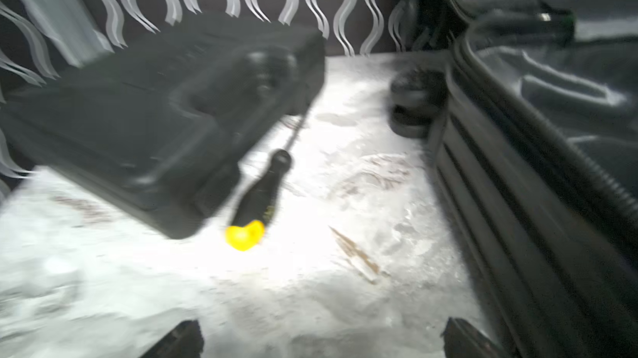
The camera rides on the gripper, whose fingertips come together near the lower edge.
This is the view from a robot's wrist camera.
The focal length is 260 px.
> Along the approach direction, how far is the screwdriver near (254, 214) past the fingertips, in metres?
around 0.092 m
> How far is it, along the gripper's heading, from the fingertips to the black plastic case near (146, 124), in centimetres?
around 11.2 cm
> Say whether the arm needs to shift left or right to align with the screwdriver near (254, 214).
left
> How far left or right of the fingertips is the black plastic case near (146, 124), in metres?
left: 0.120 m
